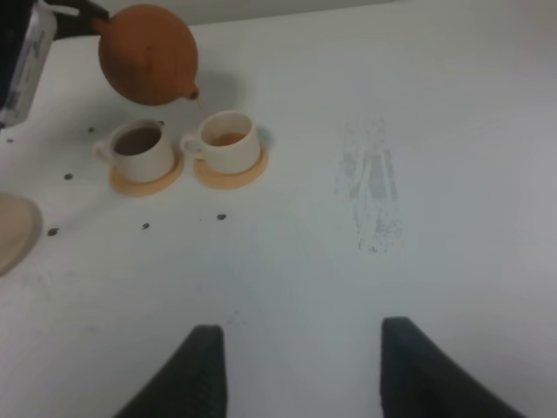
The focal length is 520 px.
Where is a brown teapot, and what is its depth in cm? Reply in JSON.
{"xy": [148, 48], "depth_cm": 41.8}
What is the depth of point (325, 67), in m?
0.610
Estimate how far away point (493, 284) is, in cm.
39.5
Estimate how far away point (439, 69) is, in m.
0.576
